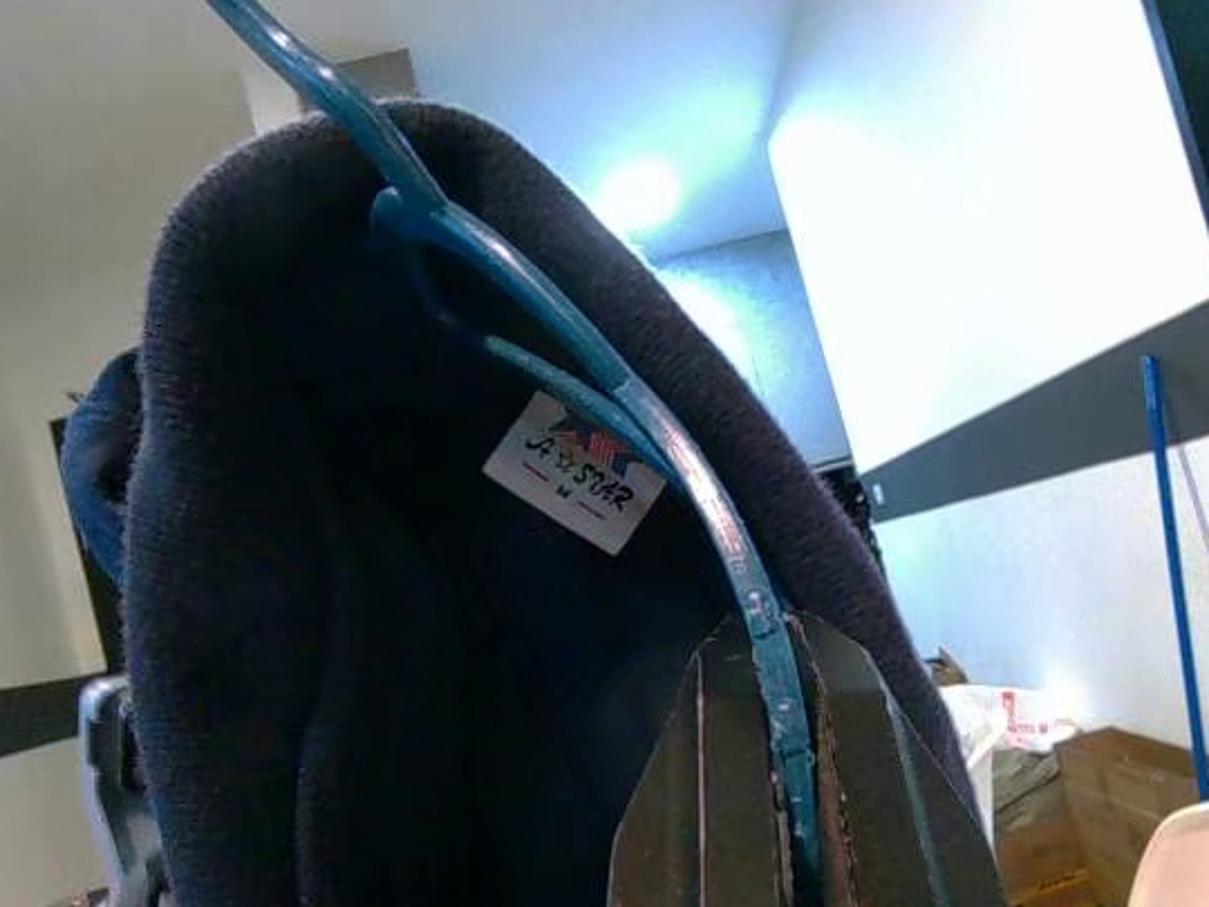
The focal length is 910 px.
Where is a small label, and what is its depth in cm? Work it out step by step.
Position in the image: (574, 473)
Endpoints: (510, 428), (642, 518)
Size in the image = √((642 - 510)² + (518 - 428)²) = 160 px
Physical size ≈ 2.4 cm
Depth = focal length · physical size / size in the image = 910 · 2.4 / 160 = 13.7 cm
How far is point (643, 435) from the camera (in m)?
0.10
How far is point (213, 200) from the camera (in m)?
0.10
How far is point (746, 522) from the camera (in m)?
0.10
